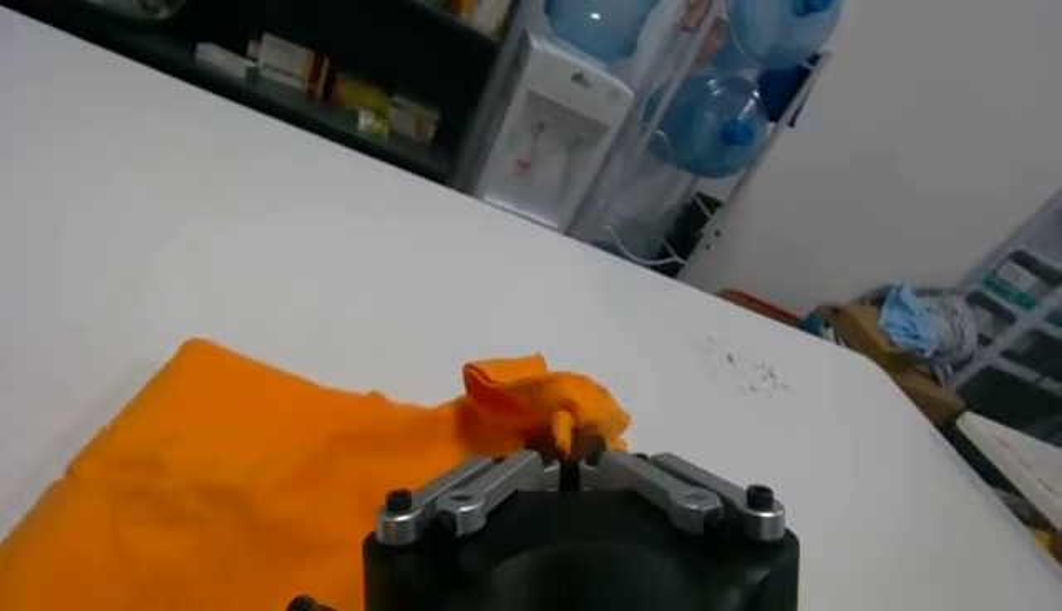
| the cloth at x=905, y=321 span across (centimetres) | 27.4 |
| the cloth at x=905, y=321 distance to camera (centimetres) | 206.5 |
